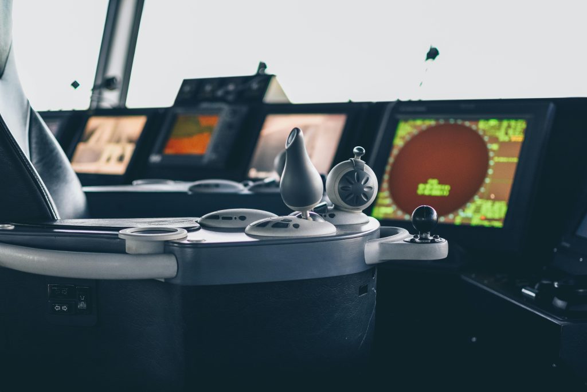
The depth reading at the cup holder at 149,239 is four feet.
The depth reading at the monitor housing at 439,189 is seven feet.
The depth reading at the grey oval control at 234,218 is five feet.
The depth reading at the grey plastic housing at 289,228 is four feet.
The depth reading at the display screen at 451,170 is seven feet.
